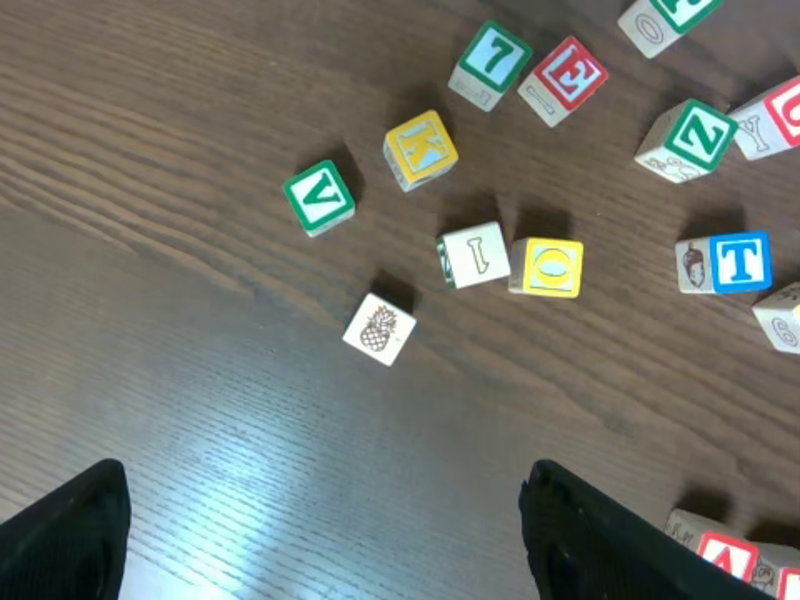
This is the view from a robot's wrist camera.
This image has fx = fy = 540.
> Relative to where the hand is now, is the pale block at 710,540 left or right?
Right
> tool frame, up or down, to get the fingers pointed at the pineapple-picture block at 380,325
Down
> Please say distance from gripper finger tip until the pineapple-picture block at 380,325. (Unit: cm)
About 20.0 centimetres
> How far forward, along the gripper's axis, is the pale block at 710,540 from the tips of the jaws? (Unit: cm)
About 13.0 centimetres
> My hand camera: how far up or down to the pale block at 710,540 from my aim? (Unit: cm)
Down 16.9 centimetres
